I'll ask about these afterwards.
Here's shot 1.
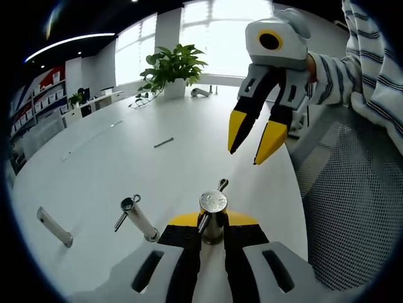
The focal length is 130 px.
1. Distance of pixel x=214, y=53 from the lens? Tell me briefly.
Roughly 185.9 cm from the viewpoint.
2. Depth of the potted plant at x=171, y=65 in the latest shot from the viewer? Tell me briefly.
About 60.8 cm from the camera.
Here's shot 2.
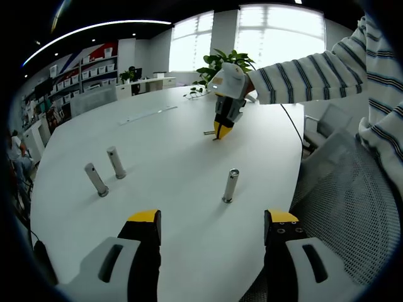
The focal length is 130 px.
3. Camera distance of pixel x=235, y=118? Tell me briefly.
31.6 cm.
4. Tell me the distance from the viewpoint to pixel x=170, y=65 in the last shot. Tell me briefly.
Depth: 329.3 cm.
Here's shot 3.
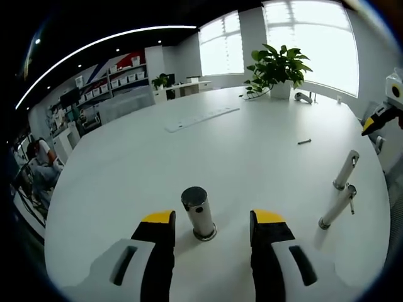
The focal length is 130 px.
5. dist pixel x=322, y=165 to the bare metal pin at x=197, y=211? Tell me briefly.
Close to 23.9 cm.
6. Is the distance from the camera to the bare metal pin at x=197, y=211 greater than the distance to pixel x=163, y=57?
no
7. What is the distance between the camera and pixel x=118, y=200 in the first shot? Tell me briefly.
Its depth is about 15.2 cm.
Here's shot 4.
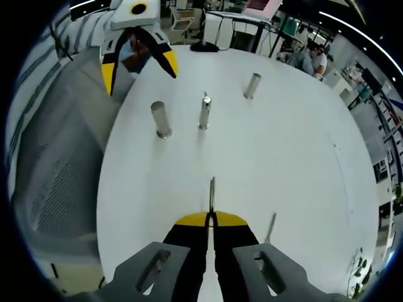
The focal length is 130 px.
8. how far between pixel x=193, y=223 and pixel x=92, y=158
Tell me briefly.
approx 23.8 cm
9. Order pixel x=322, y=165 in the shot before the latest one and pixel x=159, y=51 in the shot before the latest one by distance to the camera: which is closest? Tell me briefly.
Pixel x=322, y=165 in the shot before the latest one is nearer the lens.
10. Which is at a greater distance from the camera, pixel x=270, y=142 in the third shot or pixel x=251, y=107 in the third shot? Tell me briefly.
Pixel x=251, y=107 in the third shot.
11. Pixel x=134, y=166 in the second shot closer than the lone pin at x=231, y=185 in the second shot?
no
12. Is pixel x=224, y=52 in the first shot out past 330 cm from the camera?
no
